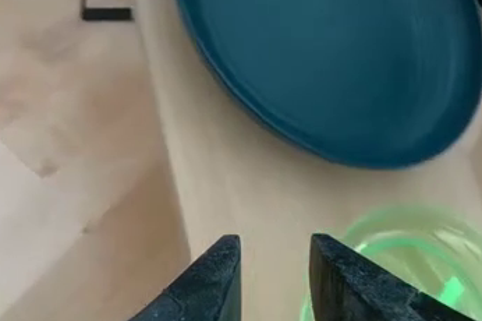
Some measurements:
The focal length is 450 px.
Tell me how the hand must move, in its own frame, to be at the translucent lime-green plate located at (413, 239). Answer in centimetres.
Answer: Right by 9cm, then down by 7cm, then forward by 14cm.
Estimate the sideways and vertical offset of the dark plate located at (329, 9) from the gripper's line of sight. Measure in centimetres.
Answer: Right by 4cm, then up by 6cm.
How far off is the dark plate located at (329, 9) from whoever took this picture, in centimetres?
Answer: About 25cm.
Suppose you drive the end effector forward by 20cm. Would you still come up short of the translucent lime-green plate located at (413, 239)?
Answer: Nope.
